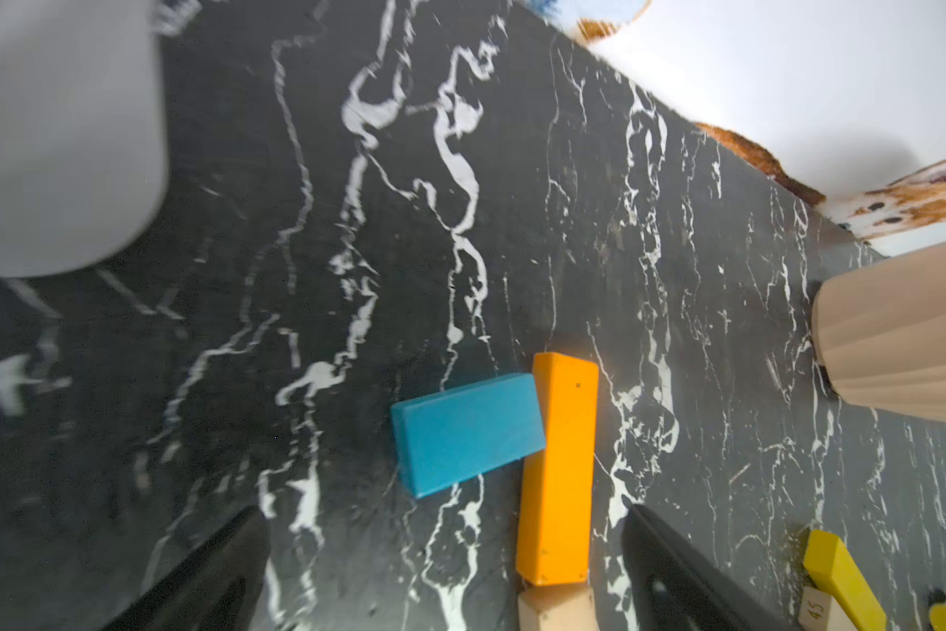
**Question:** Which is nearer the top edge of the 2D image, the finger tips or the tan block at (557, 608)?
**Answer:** The finger tips

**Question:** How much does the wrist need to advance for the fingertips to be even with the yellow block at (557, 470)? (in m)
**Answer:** ~0.048m

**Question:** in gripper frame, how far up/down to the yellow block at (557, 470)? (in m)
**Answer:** 0.036m down

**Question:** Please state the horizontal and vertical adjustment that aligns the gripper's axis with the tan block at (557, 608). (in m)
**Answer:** 0.044m to the right, then 0.075m down

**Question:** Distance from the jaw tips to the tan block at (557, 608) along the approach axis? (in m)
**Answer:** ~0.019m

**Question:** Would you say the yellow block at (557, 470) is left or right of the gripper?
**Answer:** Right

